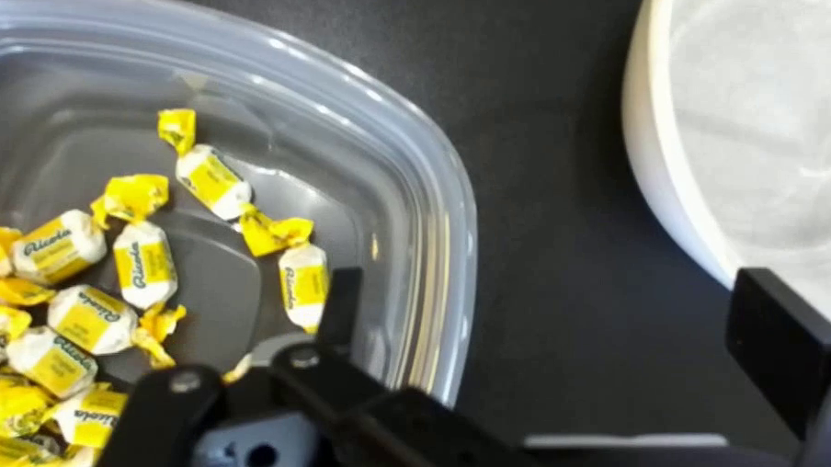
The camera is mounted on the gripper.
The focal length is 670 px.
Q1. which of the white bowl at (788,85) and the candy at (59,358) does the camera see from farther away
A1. white bowl

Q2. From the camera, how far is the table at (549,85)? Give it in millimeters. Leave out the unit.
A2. 247

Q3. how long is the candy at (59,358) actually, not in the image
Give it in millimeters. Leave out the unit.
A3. 27

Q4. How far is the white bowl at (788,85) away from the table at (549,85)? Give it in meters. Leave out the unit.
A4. 0.09

